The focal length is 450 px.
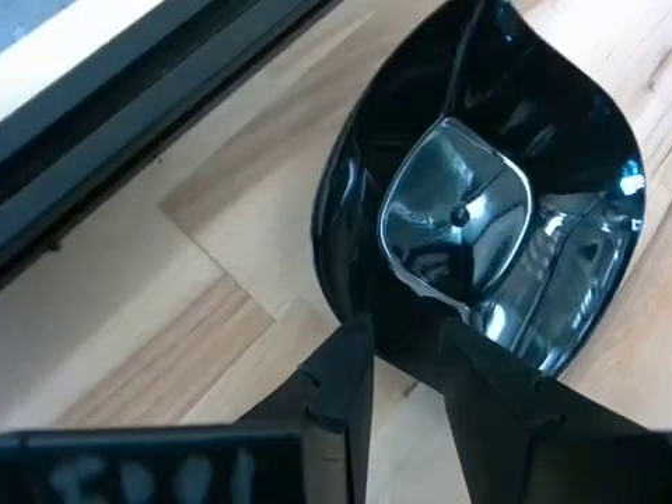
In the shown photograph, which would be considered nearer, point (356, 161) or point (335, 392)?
point (335, 392)

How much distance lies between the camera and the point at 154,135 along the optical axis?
0.372 ft

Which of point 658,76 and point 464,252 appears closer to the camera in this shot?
point 464,252

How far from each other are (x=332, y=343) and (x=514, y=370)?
1.34 inches

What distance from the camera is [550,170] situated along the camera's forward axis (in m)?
0.12

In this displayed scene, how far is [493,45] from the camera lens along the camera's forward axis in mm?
114

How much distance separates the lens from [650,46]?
0.15 metres

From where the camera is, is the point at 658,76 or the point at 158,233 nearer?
the point at 158,233

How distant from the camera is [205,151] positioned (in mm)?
122

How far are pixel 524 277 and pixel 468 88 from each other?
0.176 ft

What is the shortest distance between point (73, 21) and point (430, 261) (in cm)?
10.7

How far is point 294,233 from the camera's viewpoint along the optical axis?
126mm

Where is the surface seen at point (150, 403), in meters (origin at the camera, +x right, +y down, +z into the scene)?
(-0.046, 0.038, 0.116)

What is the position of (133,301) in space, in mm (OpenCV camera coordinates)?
(-50, 12, 117)

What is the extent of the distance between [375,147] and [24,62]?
3.48 inches

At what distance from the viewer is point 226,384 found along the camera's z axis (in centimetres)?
12.0

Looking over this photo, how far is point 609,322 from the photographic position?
0.14m
